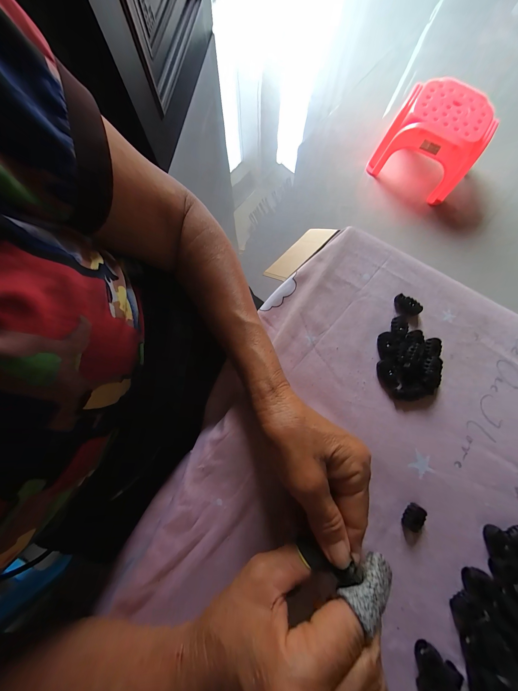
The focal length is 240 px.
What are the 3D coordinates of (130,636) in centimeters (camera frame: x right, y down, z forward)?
(-9.4, 21.1, 17.1)

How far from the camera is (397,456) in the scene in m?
0.23

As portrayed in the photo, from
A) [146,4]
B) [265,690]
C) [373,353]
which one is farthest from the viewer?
[146,4]

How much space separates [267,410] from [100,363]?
0.384 feet

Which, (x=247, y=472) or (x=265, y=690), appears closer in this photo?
(x=265, y=690)

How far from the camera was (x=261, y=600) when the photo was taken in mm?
152

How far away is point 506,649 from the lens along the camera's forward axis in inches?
7.40

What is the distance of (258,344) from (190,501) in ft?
0.52

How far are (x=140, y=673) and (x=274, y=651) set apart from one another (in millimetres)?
98

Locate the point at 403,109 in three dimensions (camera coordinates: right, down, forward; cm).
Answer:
(45.8, -74.8, 74.6)

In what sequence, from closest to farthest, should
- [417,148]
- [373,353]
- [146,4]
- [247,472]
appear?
[247,472] → [373,353] → [146,4] → [417,148]

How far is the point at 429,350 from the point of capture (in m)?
0.24

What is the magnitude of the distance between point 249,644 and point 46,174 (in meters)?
0.28

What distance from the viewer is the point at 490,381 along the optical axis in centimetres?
24.3

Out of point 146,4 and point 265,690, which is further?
point 146,4

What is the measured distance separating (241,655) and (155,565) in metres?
0.11

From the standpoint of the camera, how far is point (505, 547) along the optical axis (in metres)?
0.21

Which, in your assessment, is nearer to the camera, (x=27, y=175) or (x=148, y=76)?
(x=27, y=175)

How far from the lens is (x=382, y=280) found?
0.863ft

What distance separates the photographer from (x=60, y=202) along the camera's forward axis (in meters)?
0.14

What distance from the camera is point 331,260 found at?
0.871 ft

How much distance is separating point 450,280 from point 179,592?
0.40 meters

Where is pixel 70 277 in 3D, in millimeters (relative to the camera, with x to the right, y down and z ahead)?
(-111, -40, 138)
